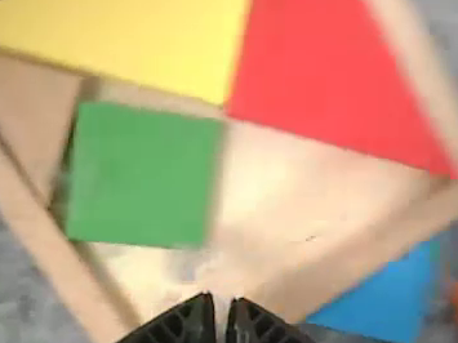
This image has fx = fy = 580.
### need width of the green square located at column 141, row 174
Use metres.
Maybe 0.038 m.

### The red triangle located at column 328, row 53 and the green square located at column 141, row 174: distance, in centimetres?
6.0 cm or so.

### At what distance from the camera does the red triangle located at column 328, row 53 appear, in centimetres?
Around 15.7 cm.

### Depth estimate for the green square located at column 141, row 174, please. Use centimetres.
It's about 15.2 cm away.

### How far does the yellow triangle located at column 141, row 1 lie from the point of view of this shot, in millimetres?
The camera is 146 mm from the yellow triangle located at column 141, row 1.

